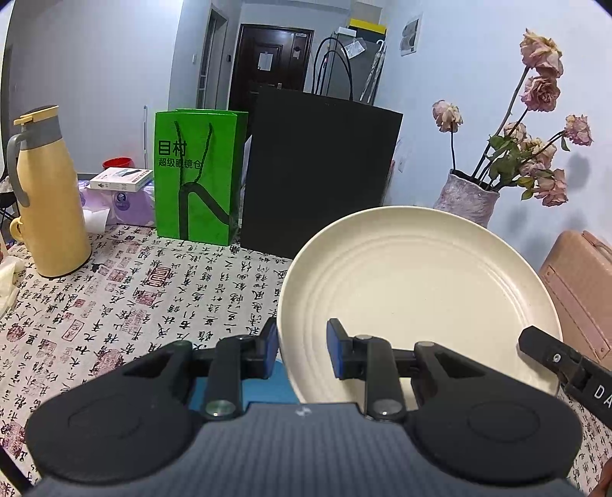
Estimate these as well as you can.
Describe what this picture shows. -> A black gripper is at a large cream-coloured oval plate over a table with a patterned cloth, with a yellow jug, a green paper bag, a black panel and a vase of faded pink flowers in the room beyond.
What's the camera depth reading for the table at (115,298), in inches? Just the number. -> 16.4
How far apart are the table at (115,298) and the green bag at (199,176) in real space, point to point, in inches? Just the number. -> 10.9
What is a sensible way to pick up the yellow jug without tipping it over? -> Keep it upright, by its handle
